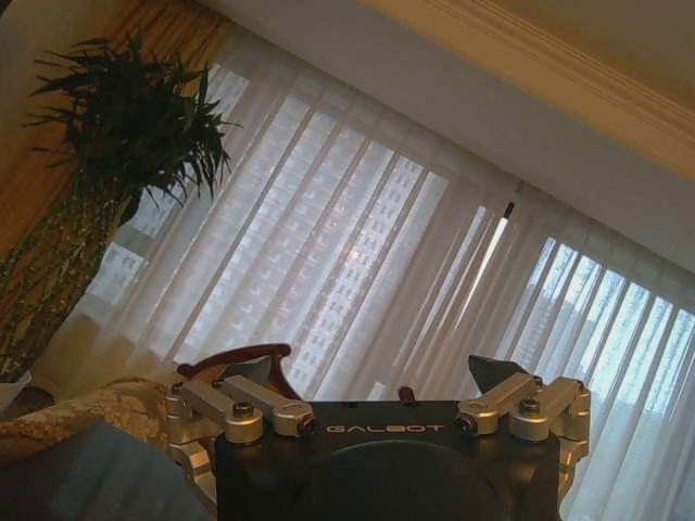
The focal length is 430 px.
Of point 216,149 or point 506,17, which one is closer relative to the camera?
point 506,17

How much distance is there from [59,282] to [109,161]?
1.593ft

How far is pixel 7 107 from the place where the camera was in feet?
6.304

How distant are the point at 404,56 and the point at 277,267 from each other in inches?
48.51

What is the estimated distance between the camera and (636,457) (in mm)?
2404

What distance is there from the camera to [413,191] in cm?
247.6

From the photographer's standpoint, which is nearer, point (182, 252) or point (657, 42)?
point (657, 42)

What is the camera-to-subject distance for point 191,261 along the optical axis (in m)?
2.330

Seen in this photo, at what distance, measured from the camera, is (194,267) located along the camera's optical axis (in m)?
2.327

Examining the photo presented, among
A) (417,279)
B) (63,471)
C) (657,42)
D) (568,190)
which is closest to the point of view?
(63,471)

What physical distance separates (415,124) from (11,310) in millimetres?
2143

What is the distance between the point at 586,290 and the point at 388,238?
123.2 cm

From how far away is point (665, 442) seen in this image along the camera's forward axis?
7.957 feet

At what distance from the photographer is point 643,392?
96.45 inches

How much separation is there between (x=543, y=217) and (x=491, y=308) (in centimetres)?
64.5

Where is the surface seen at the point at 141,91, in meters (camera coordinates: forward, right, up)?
(1.555, -0.759, 0.638)

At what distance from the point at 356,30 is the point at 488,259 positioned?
1.418m

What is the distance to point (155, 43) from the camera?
2.240m

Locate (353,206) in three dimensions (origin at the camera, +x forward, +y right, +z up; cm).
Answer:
(243.4, 2.9, 33.3)

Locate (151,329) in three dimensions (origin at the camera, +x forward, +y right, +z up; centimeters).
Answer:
(227.1, -105.4, -34.5)

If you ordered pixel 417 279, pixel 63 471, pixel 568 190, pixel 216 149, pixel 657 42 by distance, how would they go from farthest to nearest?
pixel 417 279, pixel 568 190, pixel 216 149, pixel 657 42, pixel 63 471

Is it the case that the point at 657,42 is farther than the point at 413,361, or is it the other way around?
the point at 413,361

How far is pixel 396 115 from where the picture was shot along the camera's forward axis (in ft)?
8.217
